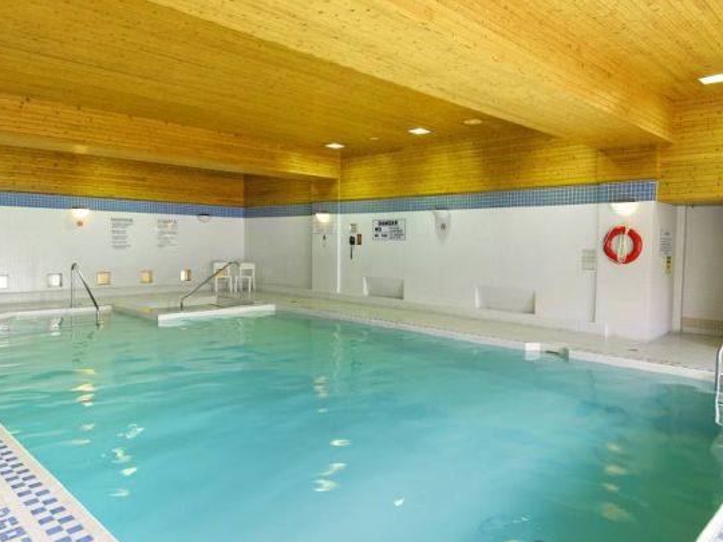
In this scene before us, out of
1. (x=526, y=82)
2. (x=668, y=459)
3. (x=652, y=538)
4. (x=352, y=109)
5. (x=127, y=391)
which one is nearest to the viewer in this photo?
(x=652, y=538)

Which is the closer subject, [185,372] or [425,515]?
[425,515]

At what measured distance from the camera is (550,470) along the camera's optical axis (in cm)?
351

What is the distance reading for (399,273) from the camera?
1011 cm

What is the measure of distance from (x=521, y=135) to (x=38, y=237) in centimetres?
879

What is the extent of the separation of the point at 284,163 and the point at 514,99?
593 cm

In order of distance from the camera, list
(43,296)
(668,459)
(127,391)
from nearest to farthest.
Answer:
(668,459) → (127,391) → (43,296)

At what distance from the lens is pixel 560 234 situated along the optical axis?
7.89 metres

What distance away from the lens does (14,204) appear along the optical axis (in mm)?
10517

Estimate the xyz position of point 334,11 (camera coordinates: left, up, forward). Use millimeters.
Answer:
(150, 1459, 3197)

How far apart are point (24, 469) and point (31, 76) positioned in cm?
455

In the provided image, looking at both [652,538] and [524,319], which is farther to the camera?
[524,319]

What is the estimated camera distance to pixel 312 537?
2.80 metres

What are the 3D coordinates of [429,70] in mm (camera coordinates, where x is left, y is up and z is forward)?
(-508, 1496, 4204)

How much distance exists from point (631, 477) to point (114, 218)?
1087 cm

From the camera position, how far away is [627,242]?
23.3 ft

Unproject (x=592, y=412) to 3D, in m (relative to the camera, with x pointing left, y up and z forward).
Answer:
(-1.88, -1.15, 4.54)

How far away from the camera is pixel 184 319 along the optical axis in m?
9.27

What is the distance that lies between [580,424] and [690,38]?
10.7ft

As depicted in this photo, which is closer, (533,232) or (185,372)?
(185,372)

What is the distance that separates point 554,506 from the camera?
10.0 feet

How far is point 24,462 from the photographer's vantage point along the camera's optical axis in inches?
127

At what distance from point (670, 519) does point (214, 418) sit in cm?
319
